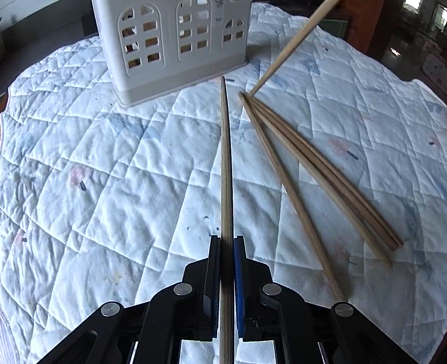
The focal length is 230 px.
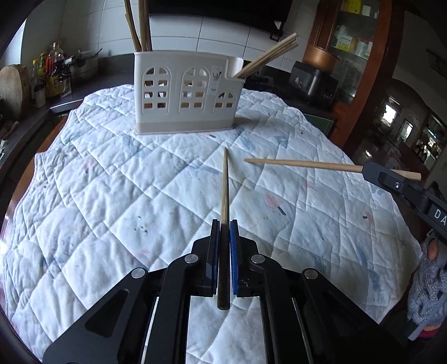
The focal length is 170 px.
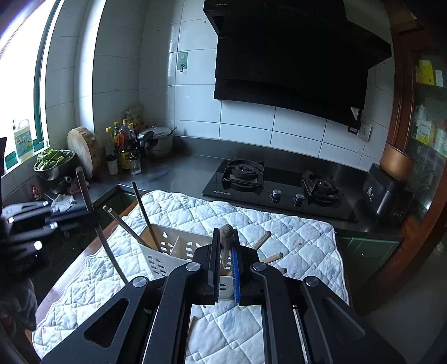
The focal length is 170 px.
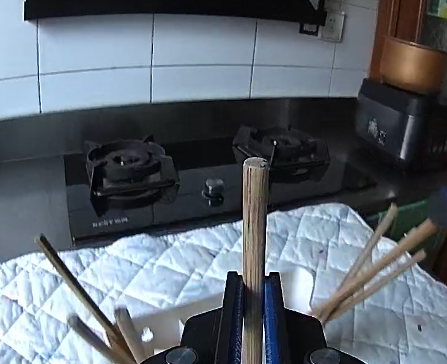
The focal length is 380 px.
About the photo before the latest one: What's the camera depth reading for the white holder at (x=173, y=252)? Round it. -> About 12 inches.
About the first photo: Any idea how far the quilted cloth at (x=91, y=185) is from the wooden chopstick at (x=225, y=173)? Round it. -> About 5 inches.
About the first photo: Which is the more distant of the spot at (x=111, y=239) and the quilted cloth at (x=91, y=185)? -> The quilted cloth at (x=91, y=185).
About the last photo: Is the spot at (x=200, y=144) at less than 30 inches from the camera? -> No.
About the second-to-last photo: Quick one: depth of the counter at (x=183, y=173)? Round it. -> About 35 inches.
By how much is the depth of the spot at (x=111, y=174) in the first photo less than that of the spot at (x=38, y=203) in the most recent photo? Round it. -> 22 inches.
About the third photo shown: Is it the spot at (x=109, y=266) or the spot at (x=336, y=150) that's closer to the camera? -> The spot at (x=109, y=266).
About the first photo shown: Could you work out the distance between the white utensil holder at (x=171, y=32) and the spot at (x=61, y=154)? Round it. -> About 7 inches.
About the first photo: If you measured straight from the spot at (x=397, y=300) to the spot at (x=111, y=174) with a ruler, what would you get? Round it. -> About 11 inches.
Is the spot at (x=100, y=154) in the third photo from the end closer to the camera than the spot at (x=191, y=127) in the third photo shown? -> Yes.
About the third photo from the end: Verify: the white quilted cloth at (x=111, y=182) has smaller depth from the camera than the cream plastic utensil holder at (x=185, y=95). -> Yes.
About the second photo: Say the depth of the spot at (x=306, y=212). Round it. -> About 8 inches.
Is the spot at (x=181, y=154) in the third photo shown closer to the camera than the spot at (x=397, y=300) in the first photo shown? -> No.
